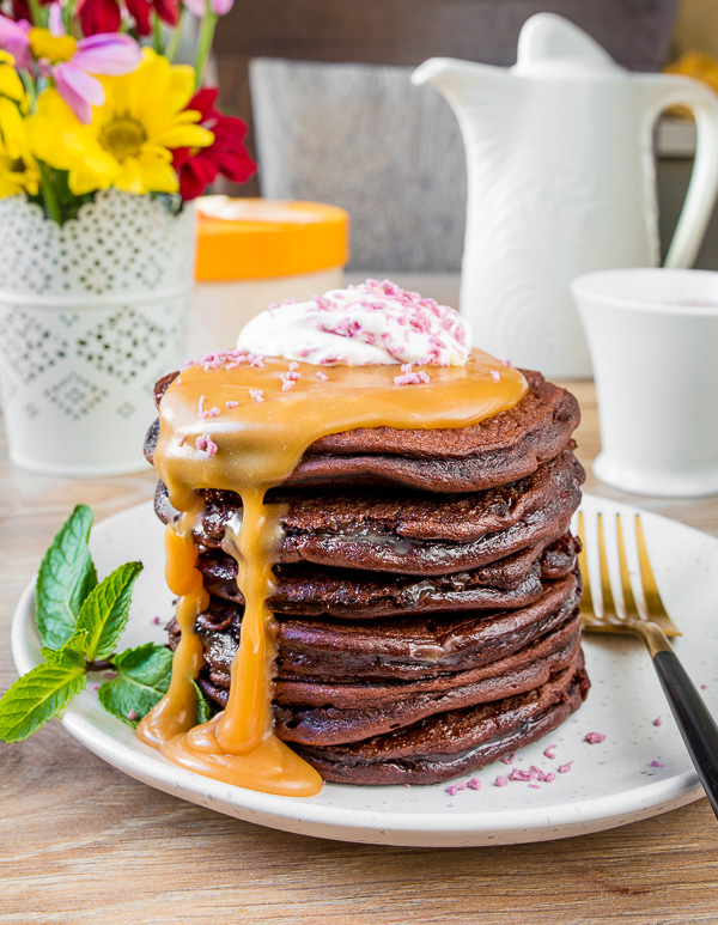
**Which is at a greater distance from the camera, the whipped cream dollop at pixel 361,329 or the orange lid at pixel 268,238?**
The orange lid

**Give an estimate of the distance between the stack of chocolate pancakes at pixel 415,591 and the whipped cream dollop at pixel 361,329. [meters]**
0.085 meters

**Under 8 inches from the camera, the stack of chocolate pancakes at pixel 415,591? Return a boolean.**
False

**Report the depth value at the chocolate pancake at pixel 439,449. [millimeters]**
369 millimeters

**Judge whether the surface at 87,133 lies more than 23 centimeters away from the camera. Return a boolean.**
True

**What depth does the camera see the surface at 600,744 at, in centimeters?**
39.2 centimeters

